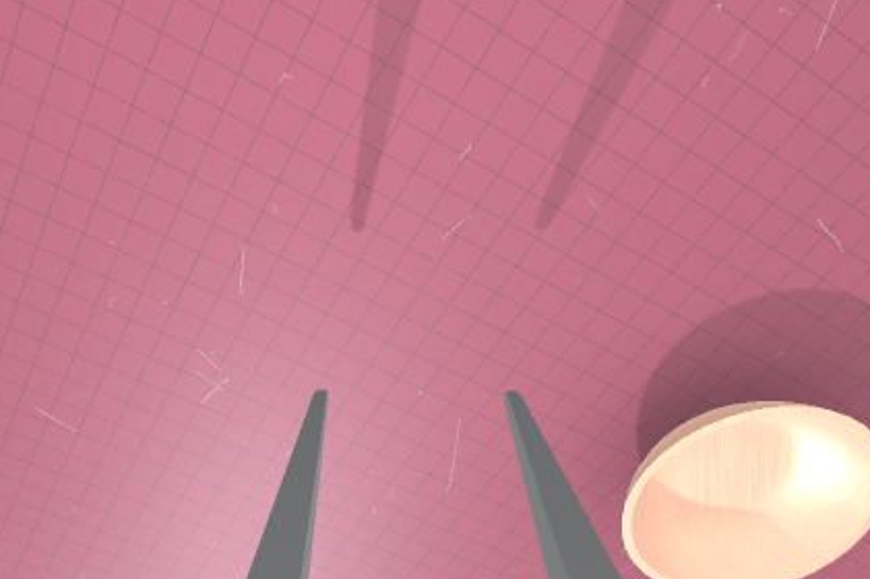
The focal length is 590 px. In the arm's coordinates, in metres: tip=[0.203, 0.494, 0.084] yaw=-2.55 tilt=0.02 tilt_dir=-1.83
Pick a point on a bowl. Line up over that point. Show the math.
Bowl: at (753, 497)
Where the gripper would land: (410, 335)
Offset right in the picture ≈ 0.125 m
Offset up in the picture ≈ -0.066 m
Picture right, in the arm's axes = (cos(yaw), sin(yaw)) = (cos(-2.55), sin(-2.55)) = (-0.830, -0.558)
Picture up, in the arm's axes = (-sin(yaw), cos(yaw)) = (0.558, -0.830)
Move = offset right · picture right + offset up · picture up = 0.125 · (-0.830, -0.558) + (-0.066) · (0.558, -0.830) = (-0.141, -0.015) m
Goal = tip + move = (0.203, 0.494) + (-0.141, -0.015) = (0.062, 0.479) m
Length of the move = √((-0.141)² + (-0.015)²) = 0.142 m
Already lined up (within 0.02 m)? 0.142 ≥ 0.02, so no
